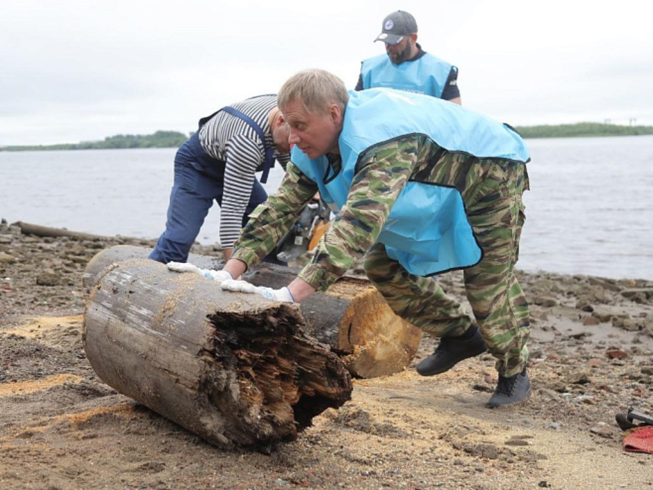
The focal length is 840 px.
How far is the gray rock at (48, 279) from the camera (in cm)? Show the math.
Endpoints: (36, 279), (60, 279)
Actual size ≈ 25.5 cm
Size in pixels = 60 − 36 = 24 px
Depth = focal length × actual size ÷ size in pixels = 840 × 25.5 ÷ 24 = 892.5 cm
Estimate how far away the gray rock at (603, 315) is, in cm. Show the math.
Endpoints: (591, 314), (612, 314)
Actual size ≈ 22.1 cm
Size in pixels = 612 − 591 = 21 px
Depth = focal length × actual size ÷ size in pixels = 840 × 22.1 ÷ 21 = 884.0 cm
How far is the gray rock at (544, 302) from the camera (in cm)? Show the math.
Endpoints: (532, 302), (557, 302)
Actual size ≈ 29.3 cm
Size in pixels = 557 − 532 = 25 px
Depth = focal length × actual size ÷ size in pixels = 840 × 29.3 ÷ 25 = 984.5 cm
